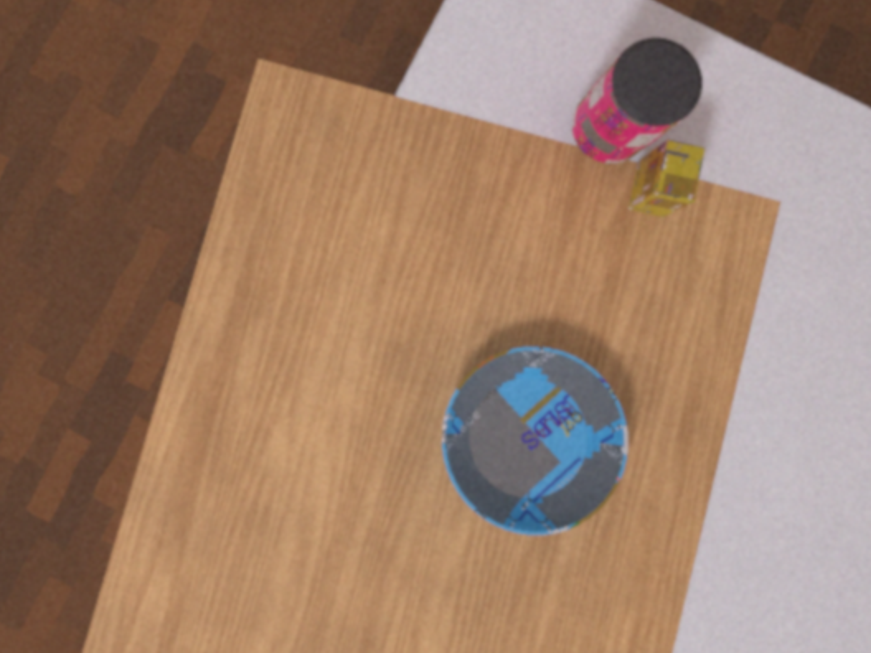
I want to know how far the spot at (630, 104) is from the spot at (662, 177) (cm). 7.3
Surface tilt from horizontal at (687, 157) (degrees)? 0
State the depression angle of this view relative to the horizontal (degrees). 85
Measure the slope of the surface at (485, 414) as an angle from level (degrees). 1
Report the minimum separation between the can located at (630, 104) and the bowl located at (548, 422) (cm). 13.4
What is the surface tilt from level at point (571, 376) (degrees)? 55
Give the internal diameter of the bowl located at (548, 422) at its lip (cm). 11.5
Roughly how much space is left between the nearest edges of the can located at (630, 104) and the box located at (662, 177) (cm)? 0.4
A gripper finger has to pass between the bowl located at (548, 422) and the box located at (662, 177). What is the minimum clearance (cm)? 11.1
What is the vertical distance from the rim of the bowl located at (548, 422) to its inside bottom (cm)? 2.9
